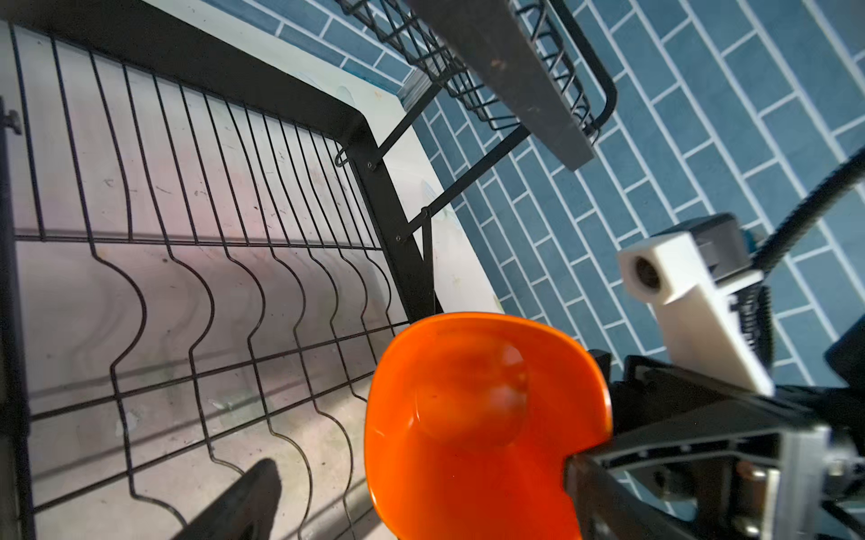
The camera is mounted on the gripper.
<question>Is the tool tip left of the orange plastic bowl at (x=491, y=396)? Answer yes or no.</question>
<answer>Yes.</answer>
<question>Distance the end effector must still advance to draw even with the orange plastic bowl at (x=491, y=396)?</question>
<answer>75mm.</answer>
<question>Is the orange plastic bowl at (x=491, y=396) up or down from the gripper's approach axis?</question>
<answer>Down.</answer>
